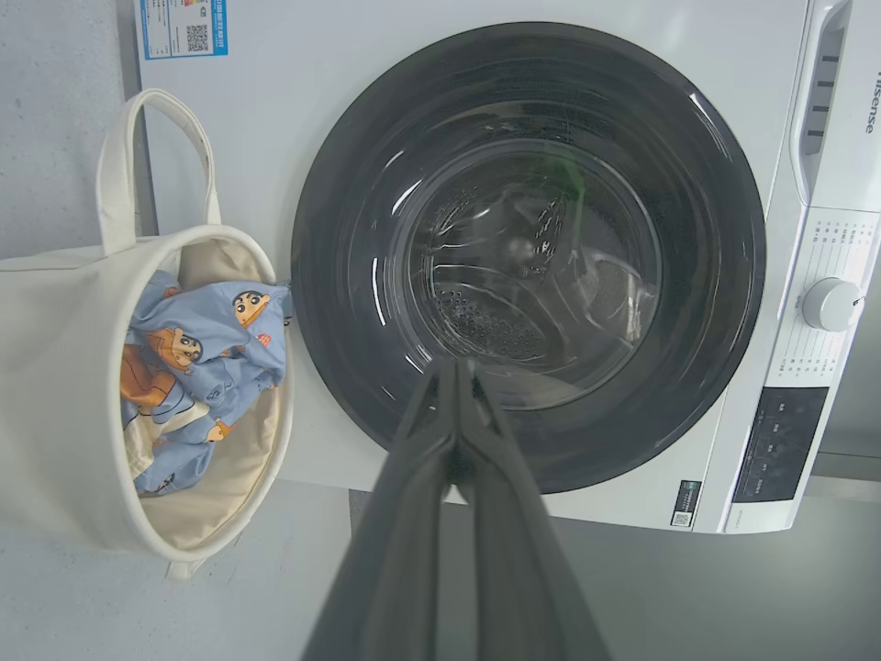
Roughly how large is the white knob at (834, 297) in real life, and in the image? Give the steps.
Actual span ≈ 6.2 cm
Edge pixels: (825, 329), (840, 279)
Span in pixels = √((840 - 825)² + (329 - 279)²) = 52 px
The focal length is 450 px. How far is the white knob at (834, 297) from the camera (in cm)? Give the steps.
Depth = focal length · actual span / span in pixels = 450 · 6.2 / 52 = 53.7 cm
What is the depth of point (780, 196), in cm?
49.5
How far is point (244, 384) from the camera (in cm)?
50.5
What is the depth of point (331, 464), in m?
0.65
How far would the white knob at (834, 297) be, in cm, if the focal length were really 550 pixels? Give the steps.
Depth = focal length · actual span / span in pixels = 550 · 6.2 / 52 = 65.6 cm
